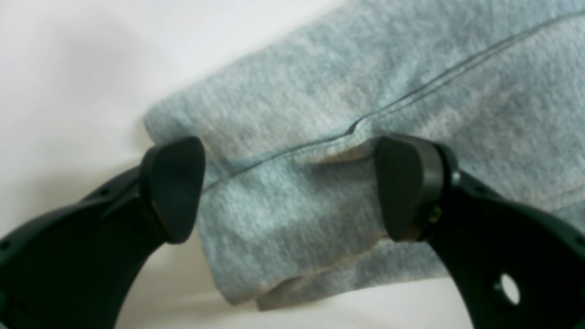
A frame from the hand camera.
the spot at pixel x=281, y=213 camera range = 13.2 cm.
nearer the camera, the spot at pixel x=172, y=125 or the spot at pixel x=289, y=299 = The spot at pixel x=172, y=125.
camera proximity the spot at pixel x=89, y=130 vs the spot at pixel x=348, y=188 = The spot at pixel x=348, y=188.
